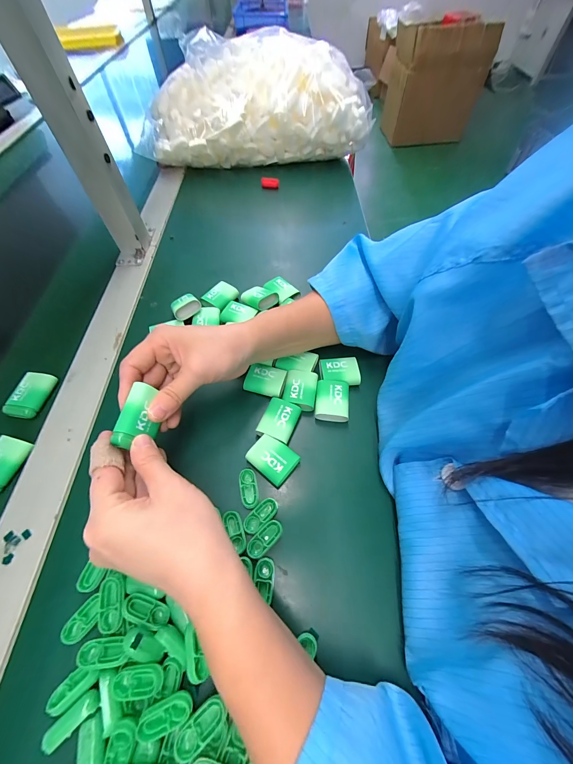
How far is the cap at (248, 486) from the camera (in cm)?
26.2
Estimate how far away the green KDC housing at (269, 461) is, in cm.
27.3
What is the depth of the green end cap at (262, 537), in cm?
24.0
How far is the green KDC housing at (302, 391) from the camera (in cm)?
31.1
